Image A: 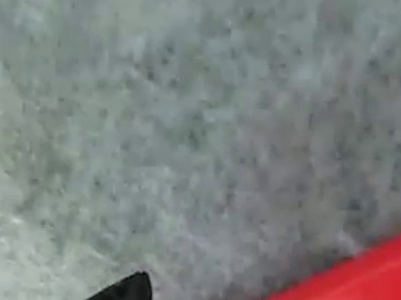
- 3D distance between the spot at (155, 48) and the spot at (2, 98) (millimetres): 31
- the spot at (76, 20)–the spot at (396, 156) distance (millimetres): 60
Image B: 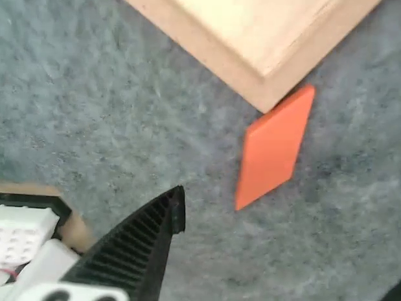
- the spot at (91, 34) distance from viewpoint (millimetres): 130
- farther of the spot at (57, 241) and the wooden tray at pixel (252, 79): spot at (57, 241)
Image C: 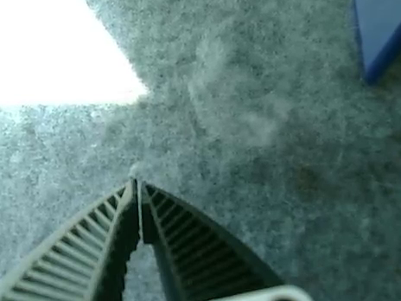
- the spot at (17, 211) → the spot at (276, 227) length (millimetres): 107
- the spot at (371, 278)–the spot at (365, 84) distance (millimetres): 62
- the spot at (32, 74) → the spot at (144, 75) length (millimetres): 54
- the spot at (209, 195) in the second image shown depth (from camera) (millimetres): 166
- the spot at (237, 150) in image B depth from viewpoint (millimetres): 151
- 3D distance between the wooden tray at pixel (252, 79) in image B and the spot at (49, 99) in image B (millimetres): 100
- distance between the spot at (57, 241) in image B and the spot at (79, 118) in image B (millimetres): 83
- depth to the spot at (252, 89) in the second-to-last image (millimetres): 132
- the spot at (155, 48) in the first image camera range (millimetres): 110
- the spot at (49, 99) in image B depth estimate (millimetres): 147
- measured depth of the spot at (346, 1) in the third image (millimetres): 140
